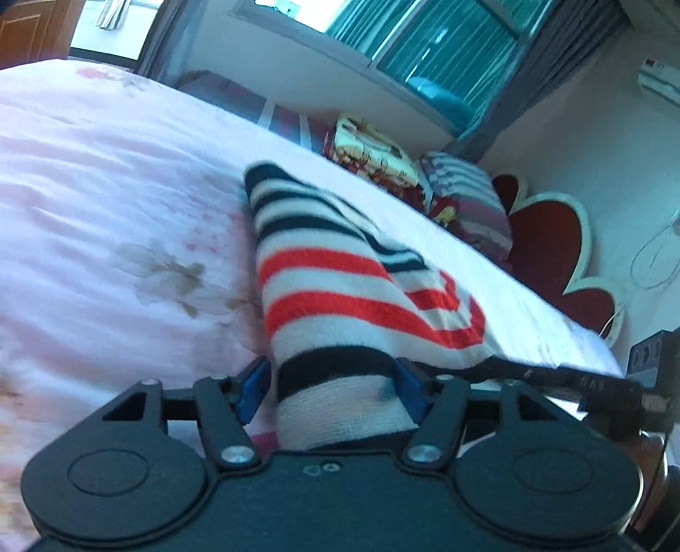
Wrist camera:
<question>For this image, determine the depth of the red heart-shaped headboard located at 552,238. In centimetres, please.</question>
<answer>The camera is 145.9 centimetres from the red heart-shaped headboard located at 552,238.</answer>
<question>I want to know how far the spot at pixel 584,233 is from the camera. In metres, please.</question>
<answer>1.269 metres from the camera.</answer>
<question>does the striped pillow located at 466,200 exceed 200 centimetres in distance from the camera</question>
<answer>No.</answer>
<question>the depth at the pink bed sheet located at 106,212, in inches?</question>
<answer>I'd say 6.9 inches.</answer>
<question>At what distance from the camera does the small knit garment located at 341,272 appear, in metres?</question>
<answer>Estimated at 0.183 metres.</answer>
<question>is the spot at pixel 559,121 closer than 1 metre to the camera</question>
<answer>No.</answer>
